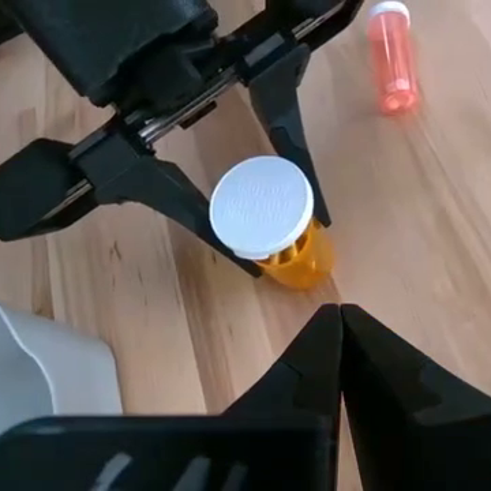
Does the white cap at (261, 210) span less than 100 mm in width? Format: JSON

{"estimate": true}

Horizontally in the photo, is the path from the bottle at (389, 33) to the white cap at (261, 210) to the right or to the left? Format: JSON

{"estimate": "left"}

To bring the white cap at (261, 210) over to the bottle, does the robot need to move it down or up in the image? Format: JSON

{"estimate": "up"}

